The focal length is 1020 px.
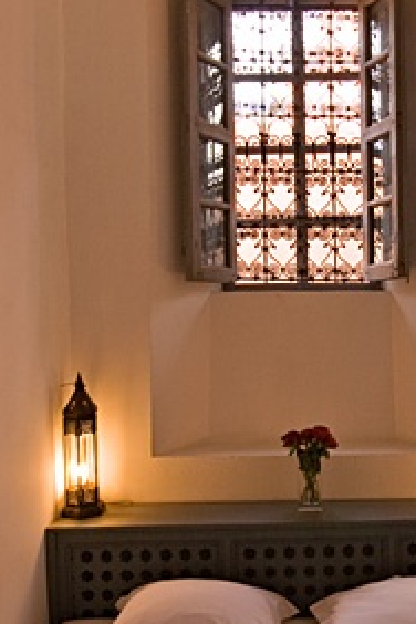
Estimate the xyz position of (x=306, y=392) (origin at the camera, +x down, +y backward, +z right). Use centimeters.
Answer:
(36, -459, 44)

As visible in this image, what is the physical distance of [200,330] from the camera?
15.0 feet

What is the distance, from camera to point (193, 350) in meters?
4.52

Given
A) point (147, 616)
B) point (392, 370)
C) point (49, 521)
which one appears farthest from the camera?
point (392, 370)

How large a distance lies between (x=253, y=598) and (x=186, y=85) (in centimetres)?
204

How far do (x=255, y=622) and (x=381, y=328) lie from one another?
66.5 inches

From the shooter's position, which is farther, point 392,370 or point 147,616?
point 392,370

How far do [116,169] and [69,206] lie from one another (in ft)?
0.78

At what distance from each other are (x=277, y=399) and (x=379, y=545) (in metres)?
1.03

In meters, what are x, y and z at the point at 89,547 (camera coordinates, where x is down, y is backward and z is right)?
(0.83, -3.79, -0.42)

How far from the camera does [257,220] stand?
484cm

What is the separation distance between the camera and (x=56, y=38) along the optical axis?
3931 mm

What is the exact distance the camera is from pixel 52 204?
3890 mm

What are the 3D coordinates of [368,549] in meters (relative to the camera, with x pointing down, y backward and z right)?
(0.84, -3.73, 0.58)

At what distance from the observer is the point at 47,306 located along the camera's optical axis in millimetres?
3816

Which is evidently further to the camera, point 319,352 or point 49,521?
point 319,352

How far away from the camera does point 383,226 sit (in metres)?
4.45

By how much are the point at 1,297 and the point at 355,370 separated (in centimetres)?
187

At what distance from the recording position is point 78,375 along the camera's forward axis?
4.00 meters

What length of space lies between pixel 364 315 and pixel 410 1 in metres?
1.41

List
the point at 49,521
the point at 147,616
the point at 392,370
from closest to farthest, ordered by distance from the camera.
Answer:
1. the point at 147,616
2. the point at 49,521
3. the point at 392,370

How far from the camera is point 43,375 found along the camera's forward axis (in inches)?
148
